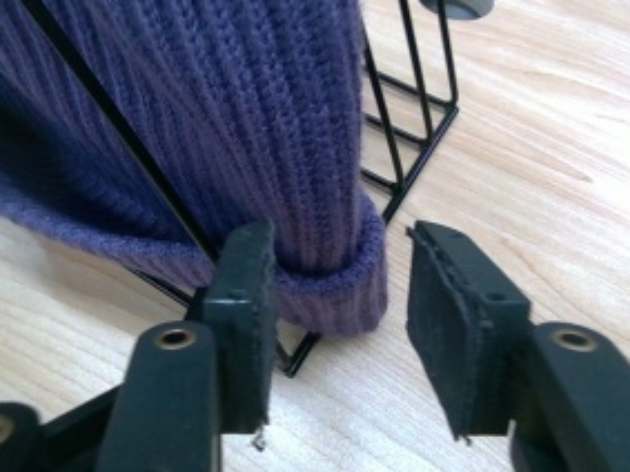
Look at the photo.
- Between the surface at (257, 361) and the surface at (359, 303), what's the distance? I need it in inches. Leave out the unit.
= 3.3
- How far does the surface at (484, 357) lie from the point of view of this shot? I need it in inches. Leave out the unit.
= 2.9
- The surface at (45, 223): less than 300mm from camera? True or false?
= true
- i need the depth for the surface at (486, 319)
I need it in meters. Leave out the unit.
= 0.072
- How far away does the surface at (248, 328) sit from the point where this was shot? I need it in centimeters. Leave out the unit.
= 7.3
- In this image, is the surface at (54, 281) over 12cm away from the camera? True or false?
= true
